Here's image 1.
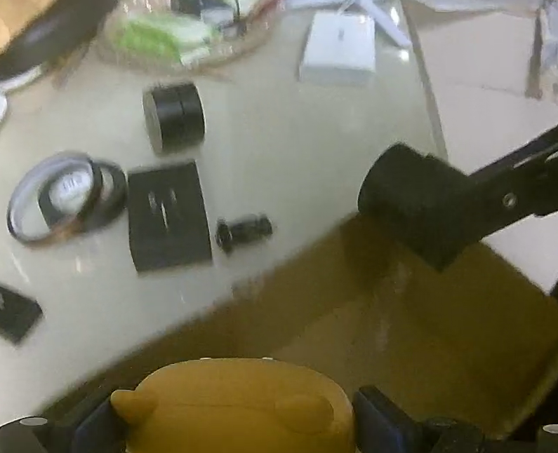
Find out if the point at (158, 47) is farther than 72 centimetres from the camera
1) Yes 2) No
2) No
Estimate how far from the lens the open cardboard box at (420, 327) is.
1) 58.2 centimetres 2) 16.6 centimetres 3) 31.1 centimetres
3) 31.1 centimetres
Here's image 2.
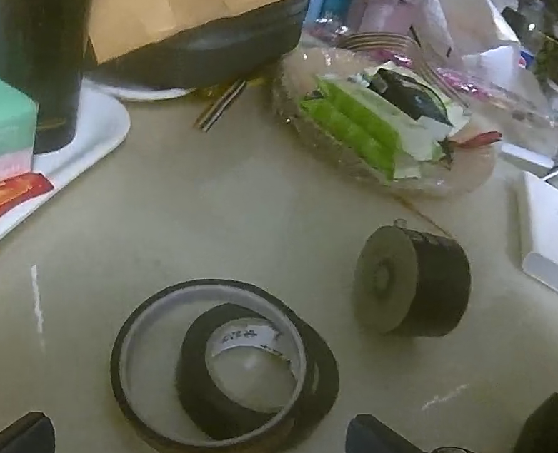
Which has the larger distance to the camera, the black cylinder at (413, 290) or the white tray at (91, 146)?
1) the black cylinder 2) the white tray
2) the white tray
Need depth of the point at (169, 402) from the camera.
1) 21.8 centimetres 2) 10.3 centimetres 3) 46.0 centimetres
1) 21.8 centimetres
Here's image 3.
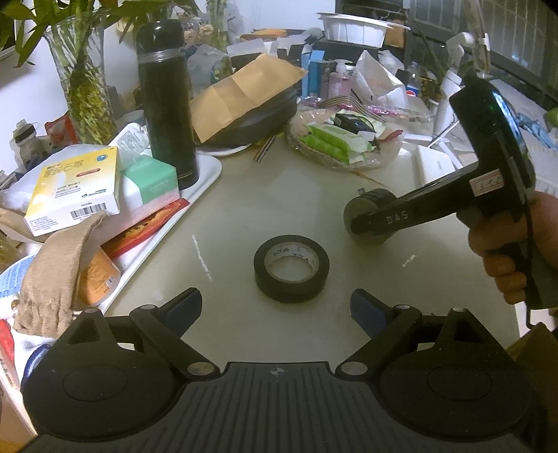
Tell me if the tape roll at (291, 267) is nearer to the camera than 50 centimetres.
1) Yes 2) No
1) Yes
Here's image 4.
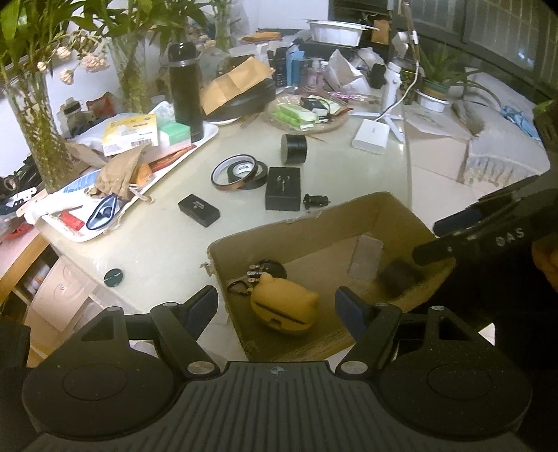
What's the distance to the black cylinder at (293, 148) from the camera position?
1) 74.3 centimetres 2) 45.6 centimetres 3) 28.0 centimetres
2) 45.6 centimetres
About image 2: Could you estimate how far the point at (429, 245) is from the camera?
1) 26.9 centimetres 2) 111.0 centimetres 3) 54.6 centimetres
1) 26.9 centimetres
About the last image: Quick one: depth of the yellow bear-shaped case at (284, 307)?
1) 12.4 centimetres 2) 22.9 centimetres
2) 22.9 centimetres
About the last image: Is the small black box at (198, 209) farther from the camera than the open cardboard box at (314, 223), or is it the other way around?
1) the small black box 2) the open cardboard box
1) the small black box
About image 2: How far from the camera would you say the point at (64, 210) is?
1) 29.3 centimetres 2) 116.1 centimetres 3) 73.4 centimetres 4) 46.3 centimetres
1) 29.3 centimetres
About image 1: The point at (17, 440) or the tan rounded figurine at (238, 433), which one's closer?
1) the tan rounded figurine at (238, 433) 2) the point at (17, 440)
2) the point at (17, 440)
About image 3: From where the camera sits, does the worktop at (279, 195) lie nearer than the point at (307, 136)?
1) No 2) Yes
2) Yes
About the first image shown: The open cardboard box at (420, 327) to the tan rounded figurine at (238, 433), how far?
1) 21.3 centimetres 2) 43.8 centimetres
1) 21.3 centimetres
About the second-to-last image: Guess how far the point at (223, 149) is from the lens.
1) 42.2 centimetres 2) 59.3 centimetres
1) 42.2 centimetres
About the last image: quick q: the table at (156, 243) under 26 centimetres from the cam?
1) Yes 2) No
2) No
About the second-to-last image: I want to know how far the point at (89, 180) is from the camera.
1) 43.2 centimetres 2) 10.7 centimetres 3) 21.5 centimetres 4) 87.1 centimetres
3) 21.5 centimetres
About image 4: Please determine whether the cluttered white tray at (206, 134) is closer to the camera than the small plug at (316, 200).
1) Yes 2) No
2) No
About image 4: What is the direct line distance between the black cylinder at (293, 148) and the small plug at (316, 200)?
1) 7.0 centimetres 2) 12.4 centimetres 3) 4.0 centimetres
2) 12.4 centimetres
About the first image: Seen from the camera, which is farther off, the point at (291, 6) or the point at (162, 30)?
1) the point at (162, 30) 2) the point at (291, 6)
2) the point at (291, 6)
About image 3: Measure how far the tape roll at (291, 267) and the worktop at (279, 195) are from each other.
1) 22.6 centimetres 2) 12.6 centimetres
2) 12.6 centimetres
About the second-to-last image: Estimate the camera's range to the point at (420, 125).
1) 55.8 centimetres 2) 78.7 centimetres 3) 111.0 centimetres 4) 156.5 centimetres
1) 55.8 centimetres
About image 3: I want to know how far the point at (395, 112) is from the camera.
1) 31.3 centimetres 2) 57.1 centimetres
2) 57.1 centimetres
